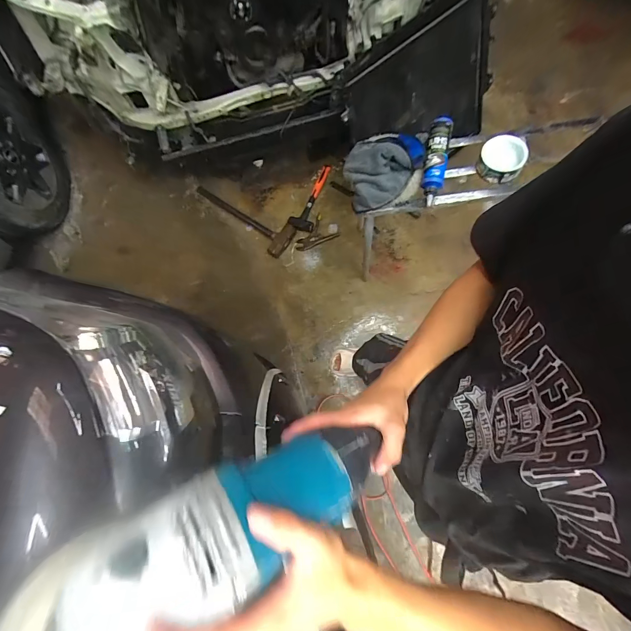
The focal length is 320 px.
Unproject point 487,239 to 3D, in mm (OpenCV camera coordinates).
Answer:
(216, -96, 404)

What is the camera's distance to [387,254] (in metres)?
1.48

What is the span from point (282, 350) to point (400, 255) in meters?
0.69

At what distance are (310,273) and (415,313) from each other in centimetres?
50.1

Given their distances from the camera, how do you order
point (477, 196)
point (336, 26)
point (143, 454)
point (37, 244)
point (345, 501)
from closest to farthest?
point (345, 501), point (143, 454), point (477, 196), point (336, 26), point (37, 244)

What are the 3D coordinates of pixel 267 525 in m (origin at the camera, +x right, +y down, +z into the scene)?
(-0.034, 0.149, 0.228)

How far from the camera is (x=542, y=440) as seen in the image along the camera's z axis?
0.27 m

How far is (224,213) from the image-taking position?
5.147 feet

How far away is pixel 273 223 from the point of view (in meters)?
1.53

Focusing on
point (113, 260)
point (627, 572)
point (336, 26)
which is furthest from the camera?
point (113, 260)

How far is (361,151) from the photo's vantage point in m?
0.92

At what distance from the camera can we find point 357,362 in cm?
87.8

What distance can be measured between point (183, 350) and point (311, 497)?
0.38 m

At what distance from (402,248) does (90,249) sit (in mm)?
1591

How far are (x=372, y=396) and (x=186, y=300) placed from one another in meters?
1.43

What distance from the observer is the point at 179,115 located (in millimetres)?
1140

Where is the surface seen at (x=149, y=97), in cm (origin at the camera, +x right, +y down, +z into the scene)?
(-56.7, -74.4, 109.7)

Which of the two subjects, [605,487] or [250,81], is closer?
[605,487]

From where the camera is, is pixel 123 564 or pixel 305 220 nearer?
pixel 123 564

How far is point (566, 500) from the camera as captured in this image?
241mm

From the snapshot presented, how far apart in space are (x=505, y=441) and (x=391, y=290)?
3.744 ft

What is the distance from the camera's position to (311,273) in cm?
149.2

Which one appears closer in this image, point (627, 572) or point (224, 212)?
point (627, 572)
